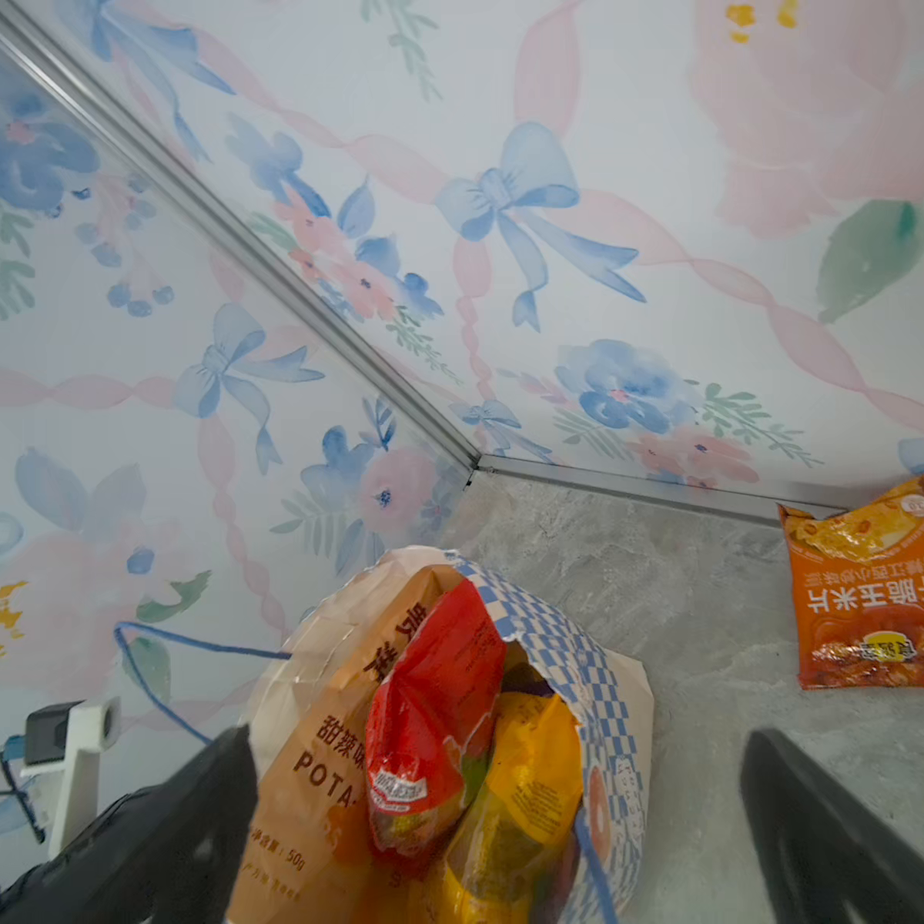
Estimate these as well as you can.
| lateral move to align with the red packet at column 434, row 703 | left 2.0 in |
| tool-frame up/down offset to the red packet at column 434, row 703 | down 7.8 in |
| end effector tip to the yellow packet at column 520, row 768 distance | 10.5 in |
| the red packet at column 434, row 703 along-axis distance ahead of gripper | 6.9 in |
